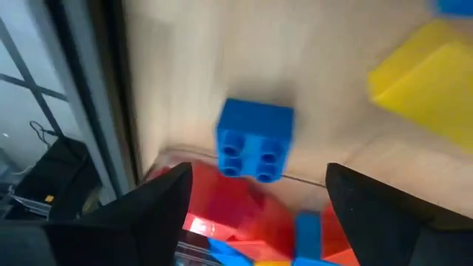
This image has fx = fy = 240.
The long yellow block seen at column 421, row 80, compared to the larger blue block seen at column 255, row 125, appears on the right side in the image.
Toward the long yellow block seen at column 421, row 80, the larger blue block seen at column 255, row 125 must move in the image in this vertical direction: up.
